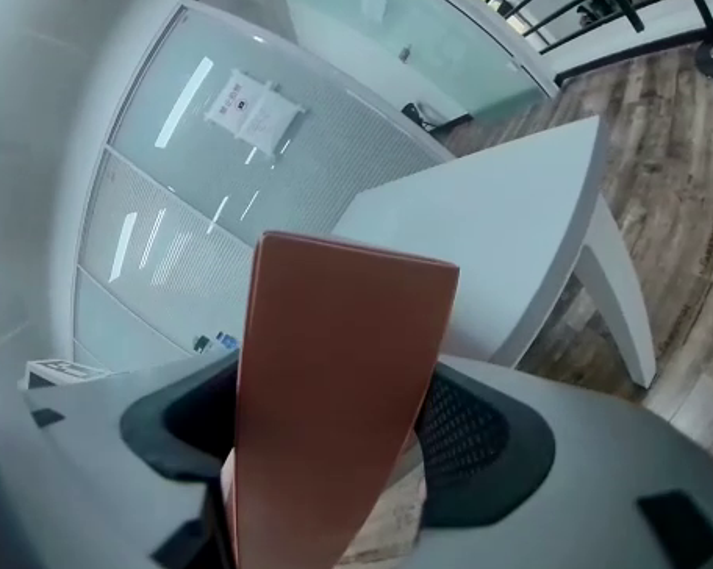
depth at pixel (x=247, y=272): 1395 mm.
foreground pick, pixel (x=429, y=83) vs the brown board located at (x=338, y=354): The brown board located at (x=338, y=354).
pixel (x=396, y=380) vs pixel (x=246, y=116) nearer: Pixel (x=396, y=380).
